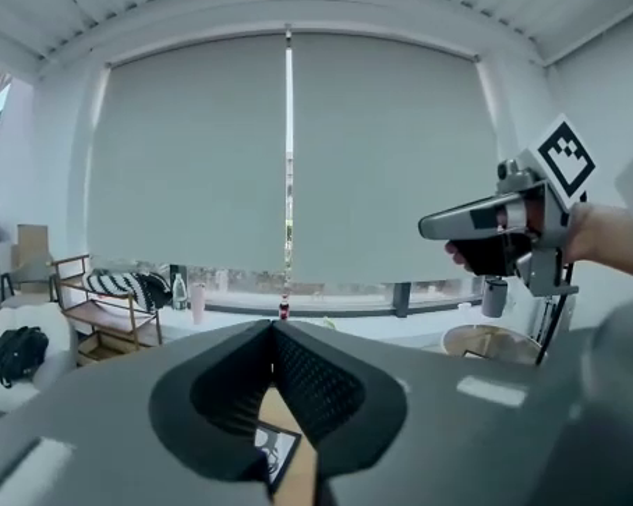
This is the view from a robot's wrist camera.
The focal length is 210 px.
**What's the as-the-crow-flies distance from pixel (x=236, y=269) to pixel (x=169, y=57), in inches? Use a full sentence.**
The distance from pixel (x=236, y=269) to pixel (x=169, y=57) is 74.3 inches.

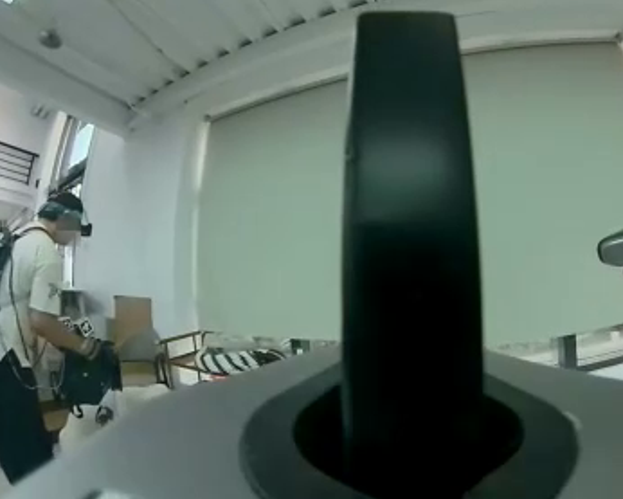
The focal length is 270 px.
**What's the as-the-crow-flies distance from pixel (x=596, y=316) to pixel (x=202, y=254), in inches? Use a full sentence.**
The distance from pixel (x=596, y=316) to pixel (x=202, y=254) is 110.6 inches.

